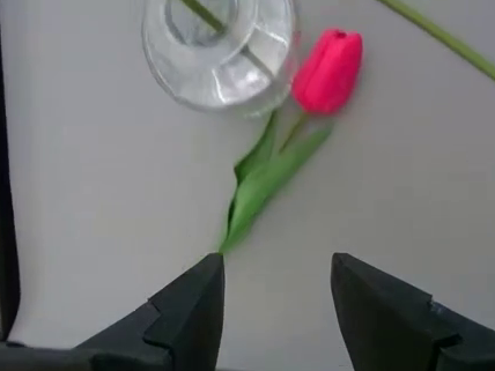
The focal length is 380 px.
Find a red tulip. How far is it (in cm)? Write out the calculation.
Pixel: (324, 81)
Edges: (309, 113), (349, 32)
Size in pixels = √((349 - 309)² + (113 - 32)²) = 90 px
Physical size ≈ 4.7 cm
Distance from the camera = focal length · physical size / size in pixels = 380 · 4.7 / 90 = 19.8 cm
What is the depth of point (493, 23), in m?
0.204
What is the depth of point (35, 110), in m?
0.264
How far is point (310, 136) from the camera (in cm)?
22.7
